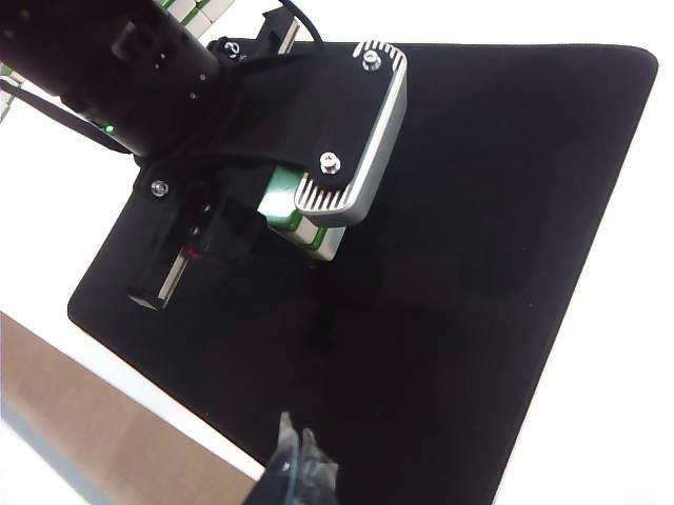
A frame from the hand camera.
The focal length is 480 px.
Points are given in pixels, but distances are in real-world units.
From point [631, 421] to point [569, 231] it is 8.8 cm.
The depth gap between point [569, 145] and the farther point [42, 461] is 10.4 cm.
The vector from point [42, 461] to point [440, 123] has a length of 37.1 cm.
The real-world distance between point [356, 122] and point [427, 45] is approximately 18.9 cm.
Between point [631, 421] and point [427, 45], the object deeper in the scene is point [427, 45].
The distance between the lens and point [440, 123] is 29.5 cm.
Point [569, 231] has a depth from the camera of 23.4 cm.
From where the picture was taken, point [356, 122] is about 16.9 cm away.
